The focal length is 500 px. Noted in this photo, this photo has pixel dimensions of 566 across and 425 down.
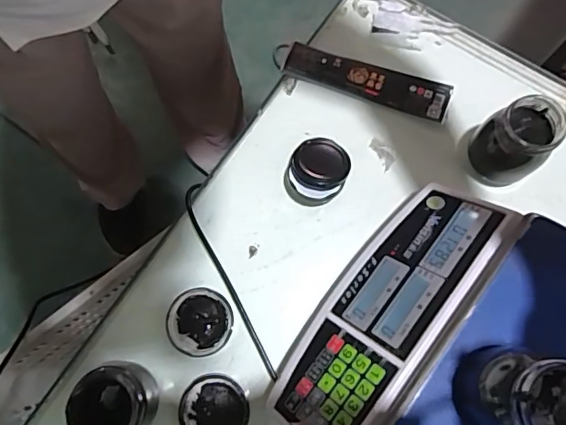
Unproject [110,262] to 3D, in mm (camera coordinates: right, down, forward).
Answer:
(-402, 117, 1165)

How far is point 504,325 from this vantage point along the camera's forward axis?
38.2 centimetres

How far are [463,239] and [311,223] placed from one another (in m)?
0.159

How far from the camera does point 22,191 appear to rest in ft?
3.938

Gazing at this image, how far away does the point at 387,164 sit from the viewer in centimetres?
53.4

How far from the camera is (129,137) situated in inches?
42.89

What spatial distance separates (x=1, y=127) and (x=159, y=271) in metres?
0.926

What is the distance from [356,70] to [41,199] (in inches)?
36.64

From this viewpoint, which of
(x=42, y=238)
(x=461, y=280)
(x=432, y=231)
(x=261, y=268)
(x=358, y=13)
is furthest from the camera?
(x=42, y=238)

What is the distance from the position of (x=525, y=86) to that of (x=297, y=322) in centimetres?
36.0

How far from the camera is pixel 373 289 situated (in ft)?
1.486

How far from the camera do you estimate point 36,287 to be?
114.1 cm

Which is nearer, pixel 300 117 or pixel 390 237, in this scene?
pixel 390 237

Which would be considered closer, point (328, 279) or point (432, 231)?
point (432, 231)

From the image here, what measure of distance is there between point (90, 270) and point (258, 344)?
790 mm

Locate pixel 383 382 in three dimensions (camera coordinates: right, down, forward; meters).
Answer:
(0.079, 0.132, 0.396)

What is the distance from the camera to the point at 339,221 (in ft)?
1.744

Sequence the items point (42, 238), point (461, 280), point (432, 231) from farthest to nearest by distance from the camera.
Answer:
1. point (42, 238)
2. point (432, 231)
3. point (461, 280)

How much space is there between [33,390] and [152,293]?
610 mm

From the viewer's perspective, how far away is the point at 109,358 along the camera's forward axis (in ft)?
1.620

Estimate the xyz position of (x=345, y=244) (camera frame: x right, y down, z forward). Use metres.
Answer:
(0.065, 0.034, 0.525)

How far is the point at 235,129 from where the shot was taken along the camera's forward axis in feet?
3.420
